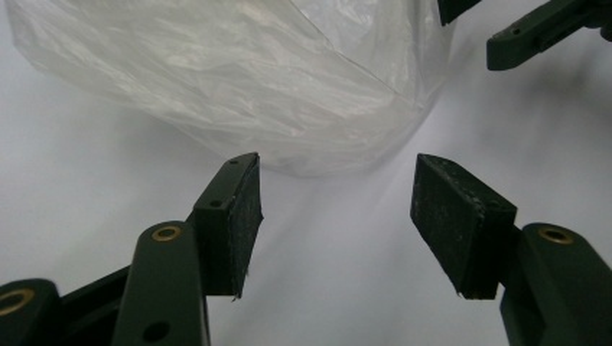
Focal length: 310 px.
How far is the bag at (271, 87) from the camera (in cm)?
19.8
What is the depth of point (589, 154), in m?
0.225
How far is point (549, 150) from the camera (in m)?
0.220
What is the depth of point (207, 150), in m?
0.170
